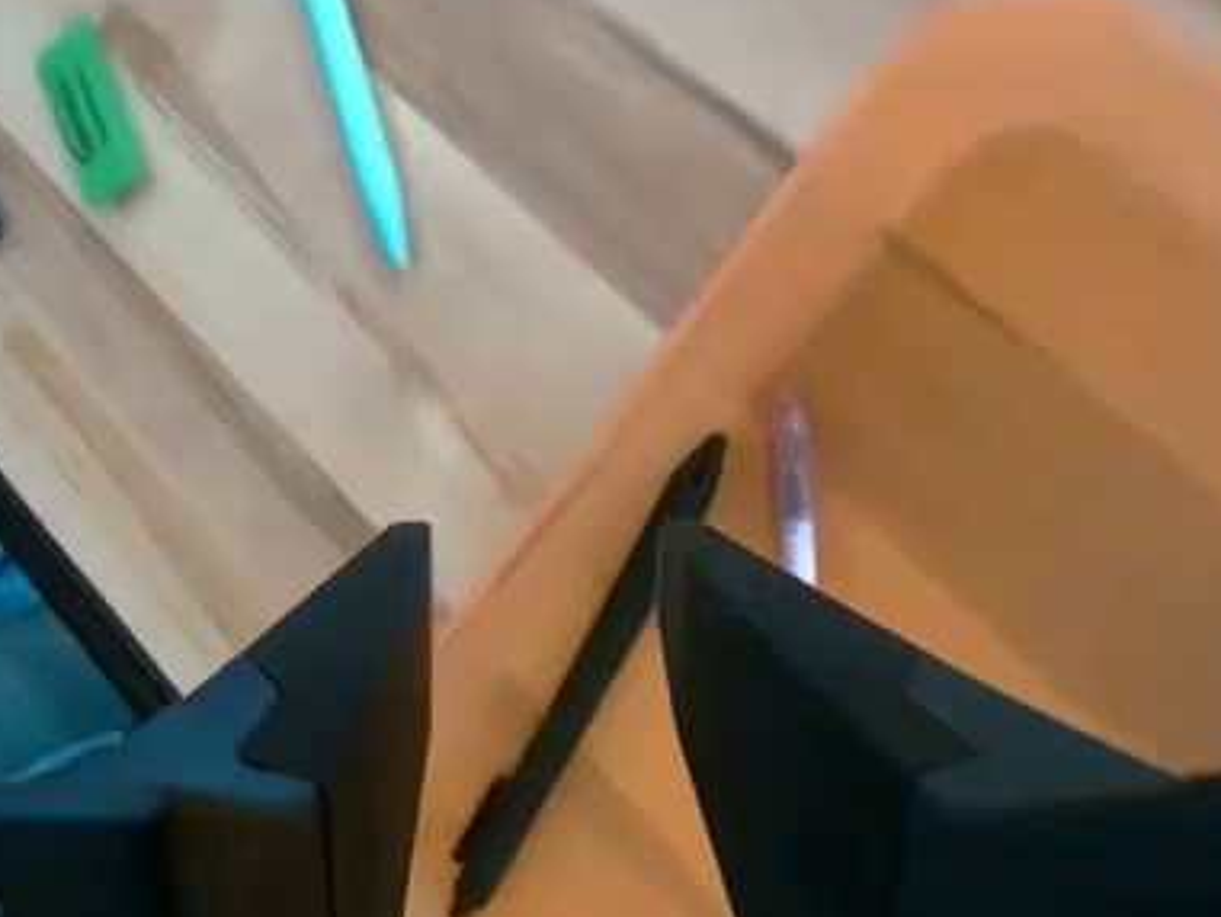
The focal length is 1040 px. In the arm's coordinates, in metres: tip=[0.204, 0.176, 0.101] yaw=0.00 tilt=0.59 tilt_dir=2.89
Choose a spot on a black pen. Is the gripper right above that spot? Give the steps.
Black pen: at (584, 674)
Going straight down, the gripper lands at: (830, 379)
Error right in the image: about -0.046 m
Error up in the image: about -0.072 m
Image right, in the arm's axes = (cos(yaw), sin(yaw)) = (cos(0.00), sin(0.00)) = (1.000, 0.000)
Image up, in the arm's axes = (-sin(yaw), cos(yaw)) = (0.000, 1.000)
Move = error right * image right + error up * image up = -0.046 * (1.000, 0.000) + (-0.072) * (0.000, 1.000) = (-0.046, -0.072) m
Target = tip + move = (0.204, 0.176) + (-0.046, -0.072) = (0.158, 0.104) m
Length of the move = sqrt((-0.046)^2 + (-0.072)^2) = 0.085 m
Lined up (within 0.02 m)? 0.085 >= 0.02, so no
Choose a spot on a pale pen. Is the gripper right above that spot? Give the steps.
Pale pen: at (793, 501)
Going straight down, the gripper lands at: (830, 379)
Error right in the image: about -0.004 m
Error up in the image: about -0.024 m
Image right, in the arm's axes = (cos(yaw), sin(yaw)) = (cos(0.00), sin(0.00)) = (1.000, 0.000)
Image up, in the arm's axes = (-sin(yaw), cos(yaw)) = (0.000, 1.000)
Move = error right * image right + error up * image up = -0.004 * (1.000, 0.000) + (-0.024) * (0.000, 1.000) = (-0.004, -0.024) m
Target = tip + move = (0.204, 0.176) + (-0.004, -0.024) = (0.200, 0.152) m
Length of the move = sqrt((-0.004)^2 + (-0.024)^2) = 0.024 m
Lined up (within 0.02 m)? 0.024 >= 0.02, so no
